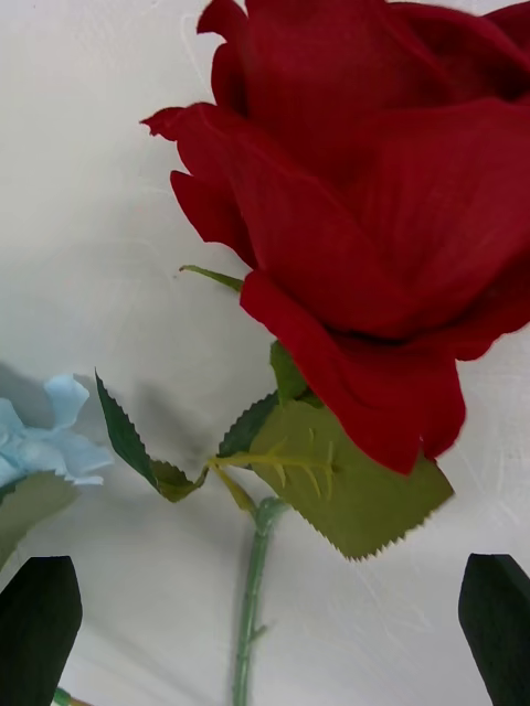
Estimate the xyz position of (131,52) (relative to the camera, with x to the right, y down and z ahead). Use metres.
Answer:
(-0.034, -0.081, 0.115)

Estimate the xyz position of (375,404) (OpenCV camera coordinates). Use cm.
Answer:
(2.0, 0.8, 7.4)

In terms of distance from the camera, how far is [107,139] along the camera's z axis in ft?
0.402

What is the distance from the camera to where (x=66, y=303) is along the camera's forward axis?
5.56 inches

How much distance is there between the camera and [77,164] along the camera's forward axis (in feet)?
0.414

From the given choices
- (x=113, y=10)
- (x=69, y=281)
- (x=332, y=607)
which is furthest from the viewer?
(x=332, y=607)

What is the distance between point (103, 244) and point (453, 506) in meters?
0.140

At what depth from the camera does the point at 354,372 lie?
2.93 inches

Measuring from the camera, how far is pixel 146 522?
16.5cm

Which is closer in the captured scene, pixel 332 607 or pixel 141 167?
pixel 141 167

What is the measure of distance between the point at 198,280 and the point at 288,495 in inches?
2.71

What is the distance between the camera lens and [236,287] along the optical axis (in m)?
0.129

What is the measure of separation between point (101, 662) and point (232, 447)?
14.3 centimetres

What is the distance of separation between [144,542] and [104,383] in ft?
0.219

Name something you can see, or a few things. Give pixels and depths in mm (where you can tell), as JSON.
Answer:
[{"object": "thin stem", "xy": [251, 596], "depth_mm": 167}, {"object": "rose", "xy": [363, 210]}]

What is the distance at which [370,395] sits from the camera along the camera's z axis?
0.074 meters

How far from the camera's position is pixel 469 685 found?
0.164 metres
